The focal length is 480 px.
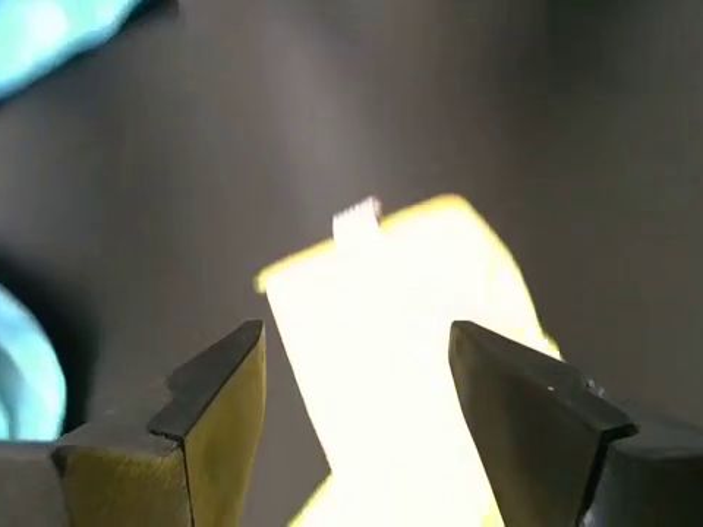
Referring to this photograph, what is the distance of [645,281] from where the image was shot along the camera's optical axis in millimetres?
206

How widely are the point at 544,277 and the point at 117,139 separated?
239mm

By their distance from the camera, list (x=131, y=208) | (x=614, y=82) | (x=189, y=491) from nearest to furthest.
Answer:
(x=189, y=491), (x=614, y=82), (x=131, y=208)

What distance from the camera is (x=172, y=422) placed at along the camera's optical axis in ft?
0.200

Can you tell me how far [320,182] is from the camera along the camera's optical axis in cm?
23.9

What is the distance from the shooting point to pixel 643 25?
228mm

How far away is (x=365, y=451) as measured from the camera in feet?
0.663

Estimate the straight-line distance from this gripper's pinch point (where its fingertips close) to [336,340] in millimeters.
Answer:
106

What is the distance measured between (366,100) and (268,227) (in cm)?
8.2

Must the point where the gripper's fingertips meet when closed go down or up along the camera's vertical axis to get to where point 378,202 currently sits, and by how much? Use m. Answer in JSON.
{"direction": "up", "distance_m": 0.050}

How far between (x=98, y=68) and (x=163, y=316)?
16.3 centimetres

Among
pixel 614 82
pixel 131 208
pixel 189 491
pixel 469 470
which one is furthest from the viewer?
pixel 131 208

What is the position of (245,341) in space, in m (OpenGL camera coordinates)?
(-0.021, -0.015, -0.090)

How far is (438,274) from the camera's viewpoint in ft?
0.692

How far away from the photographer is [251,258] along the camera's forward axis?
23.7 cm

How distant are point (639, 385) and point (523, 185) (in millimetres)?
96

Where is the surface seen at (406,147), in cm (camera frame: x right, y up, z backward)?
(2.6, 5.7, -23.5)

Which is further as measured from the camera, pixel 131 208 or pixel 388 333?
pixel 131 208

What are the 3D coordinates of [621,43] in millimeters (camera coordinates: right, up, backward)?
(124, 102, -228)

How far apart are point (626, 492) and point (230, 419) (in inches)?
2.19

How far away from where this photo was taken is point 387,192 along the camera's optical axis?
0.232 m

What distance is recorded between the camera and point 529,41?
0.773ft

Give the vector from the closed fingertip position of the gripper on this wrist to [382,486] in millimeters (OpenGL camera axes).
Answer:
(11, -74, -89)

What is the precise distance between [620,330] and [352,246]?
0.118 metres

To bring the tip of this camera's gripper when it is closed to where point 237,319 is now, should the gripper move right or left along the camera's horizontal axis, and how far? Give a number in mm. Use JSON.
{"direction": "left", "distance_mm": 59}

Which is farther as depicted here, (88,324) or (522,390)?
(88,324)
